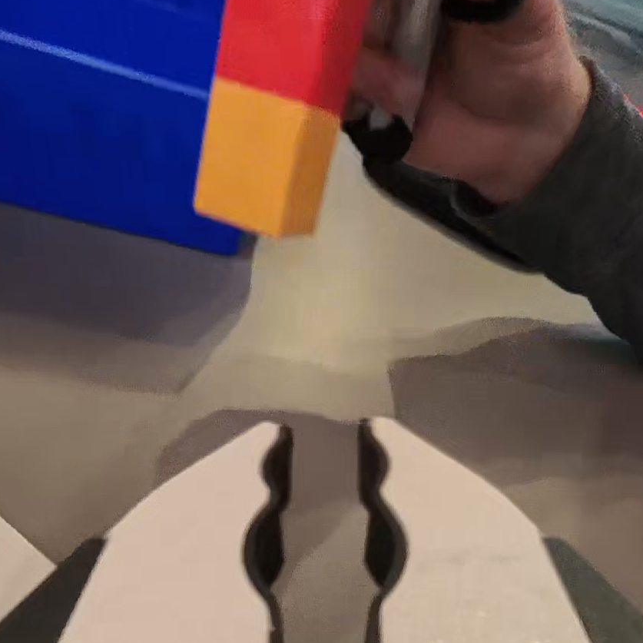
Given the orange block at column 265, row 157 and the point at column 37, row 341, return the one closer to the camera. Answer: That would be the orange block at column 265, row 157.
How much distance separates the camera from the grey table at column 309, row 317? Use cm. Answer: 40.8 cm or so.
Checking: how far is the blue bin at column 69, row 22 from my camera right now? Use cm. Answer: It's 52.4 cm away.
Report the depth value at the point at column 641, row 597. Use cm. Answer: 31.7 cm from the camera.
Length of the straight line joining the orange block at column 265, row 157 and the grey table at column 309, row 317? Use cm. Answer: Somewhere around 20.8 cm.
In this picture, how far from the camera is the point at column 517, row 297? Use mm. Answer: About 486 mm.
